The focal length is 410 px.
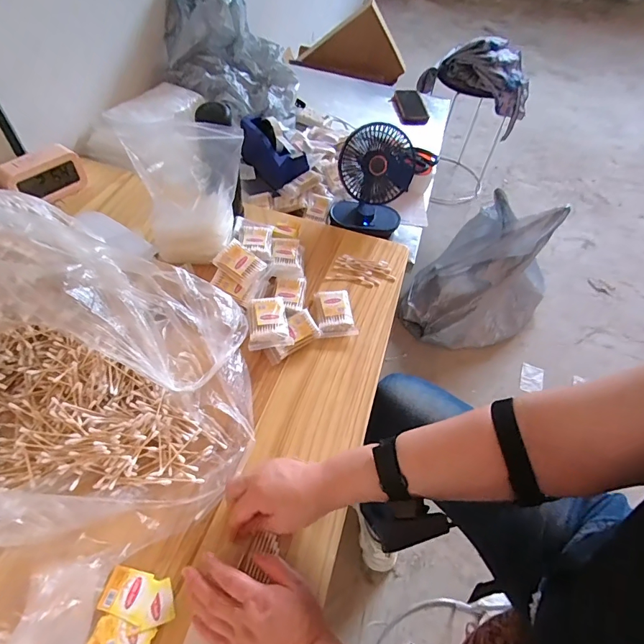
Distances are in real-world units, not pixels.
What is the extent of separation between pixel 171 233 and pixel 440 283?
2.681ft

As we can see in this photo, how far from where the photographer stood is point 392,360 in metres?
1.21

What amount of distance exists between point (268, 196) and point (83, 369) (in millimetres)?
523

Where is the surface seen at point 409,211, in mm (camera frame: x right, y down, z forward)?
(200, -253, 931)

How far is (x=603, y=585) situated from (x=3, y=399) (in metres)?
0.75

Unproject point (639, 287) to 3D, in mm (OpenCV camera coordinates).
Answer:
(1114, -120, 1427)

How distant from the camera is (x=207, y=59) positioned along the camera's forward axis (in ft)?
3.56

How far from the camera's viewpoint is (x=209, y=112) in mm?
642

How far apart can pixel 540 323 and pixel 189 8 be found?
1.41 m

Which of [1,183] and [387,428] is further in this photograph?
[1,183]

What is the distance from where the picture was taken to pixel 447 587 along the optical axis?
902mm

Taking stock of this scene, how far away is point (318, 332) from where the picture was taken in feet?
2.06

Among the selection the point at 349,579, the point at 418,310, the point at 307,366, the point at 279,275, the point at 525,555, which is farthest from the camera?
the point at 418,310

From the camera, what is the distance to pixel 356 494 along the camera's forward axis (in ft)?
1.40

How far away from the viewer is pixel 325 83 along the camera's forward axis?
54.73 inches

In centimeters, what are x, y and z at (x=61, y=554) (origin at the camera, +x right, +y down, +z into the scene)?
(-28.1, 25.1, 43.8)

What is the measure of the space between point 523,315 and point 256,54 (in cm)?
114.4

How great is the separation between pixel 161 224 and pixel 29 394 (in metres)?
0.31

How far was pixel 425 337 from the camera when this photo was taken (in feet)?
4.17

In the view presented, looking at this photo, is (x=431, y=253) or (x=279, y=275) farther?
(x=431, y=253)

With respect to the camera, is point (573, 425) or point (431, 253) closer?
point (573, 425)

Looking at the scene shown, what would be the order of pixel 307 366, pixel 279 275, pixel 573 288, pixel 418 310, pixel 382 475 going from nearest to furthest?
1. pixel 382 475
2. pixel 307 366
3. pixel 279 275
4. pixel 418 310
5. pixel 573 288

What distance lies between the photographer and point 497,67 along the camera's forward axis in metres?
1.38
